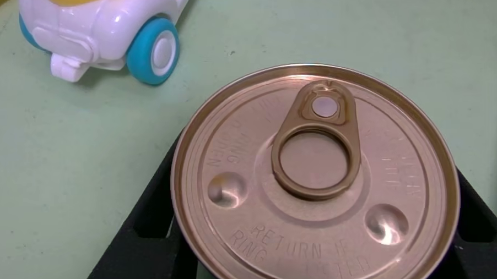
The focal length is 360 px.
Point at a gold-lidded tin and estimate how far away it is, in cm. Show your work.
Location: (316, 184)
Edges: (172, 190), (458, 190)
Apparent size = 458 − 172 = 286 px
True size ≈ 7.1 cm
Depth = focal length × true size / apparent size = 360 × 7.1 / 286 = 8.9 cm
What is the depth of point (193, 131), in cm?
9.5
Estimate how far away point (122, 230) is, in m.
0.086
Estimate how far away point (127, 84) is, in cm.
14.5
